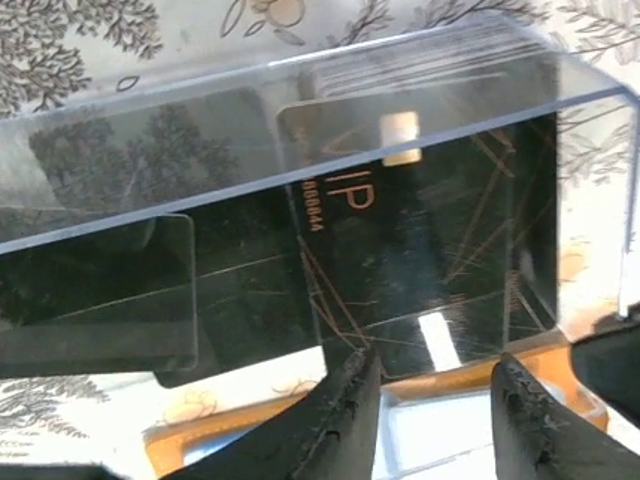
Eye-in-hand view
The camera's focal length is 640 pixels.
### Guess how far the surface at 631,339 is from the lens. Measure in centimeters. Leave out the unit.
13.1

### How far is the surface at 311,443 away from the surface at 363,404? Measure in centimeters. Leave out the unit.
3.3

### Please report the distance between the lens and the surface at 311,443. Measure in centimeters. Leave out the unit.
8.9

### Kindly provide the distance between the surface at 631,339 and the surface at 296,269. Measure in centimeters. Leave out the unit.
9.6

### distance from camera to the surface at 363,404? Measure in centimeters. Leave out the unit.
12.1

### How far back from the lens is the surface at 525,439? Measure in centimeters. Leave out the unit.
9.1

